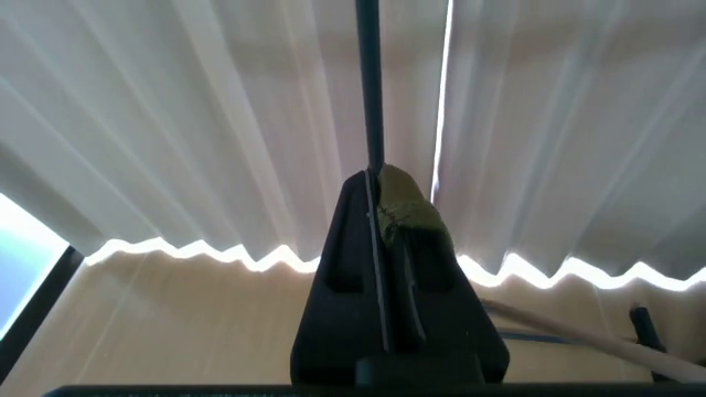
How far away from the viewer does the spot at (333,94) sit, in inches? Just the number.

27.9

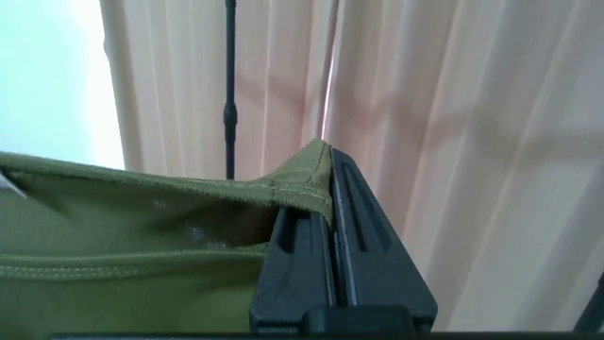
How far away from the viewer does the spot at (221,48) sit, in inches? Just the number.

37.9

